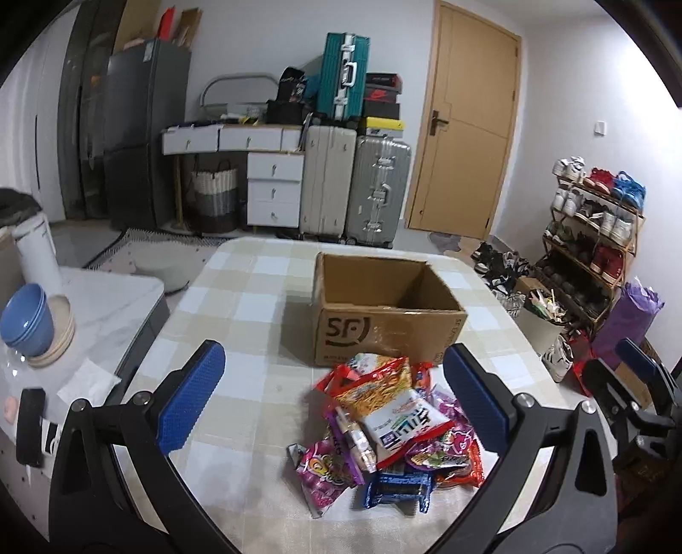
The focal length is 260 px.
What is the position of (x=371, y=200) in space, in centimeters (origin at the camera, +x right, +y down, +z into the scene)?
(22.7, -42.0, 158.3)

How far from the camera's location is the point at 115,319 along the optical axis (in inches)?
17.02

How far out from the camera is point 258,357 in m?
0.329

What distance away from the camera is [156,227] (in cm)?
145.6

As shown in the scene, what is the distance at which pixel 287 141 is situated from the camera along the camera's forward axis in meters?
1.342

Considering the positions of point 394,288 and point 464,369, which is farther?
point 394,288

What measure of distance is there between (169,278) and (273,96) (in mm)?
1318

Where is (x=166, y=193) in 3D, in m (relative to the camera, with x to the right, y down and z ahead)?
(-1.165, -0.517, 1.485)

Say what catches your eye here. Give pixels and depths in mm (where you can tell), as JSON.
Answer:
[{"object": "table", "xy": [239, 298], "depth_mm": 430}, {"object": "marble-topped side counter", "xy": [106, 307]}]

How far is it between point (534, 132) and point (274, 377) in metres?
2.595

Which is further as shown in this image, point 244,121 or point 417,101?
point 417,101

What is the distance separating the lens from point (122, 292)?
513mm

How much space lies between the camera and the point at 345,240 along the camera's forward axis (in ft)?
5.670

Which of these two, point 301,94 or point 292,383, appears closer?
point 292,383

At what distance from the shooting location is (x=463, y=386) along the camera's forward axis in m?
0.074

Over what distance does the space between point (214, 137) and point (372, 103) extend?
3.178 ft

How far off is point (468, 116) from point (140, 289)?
242.2 centimetres

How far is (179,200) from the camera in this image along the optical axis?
4.891 feet
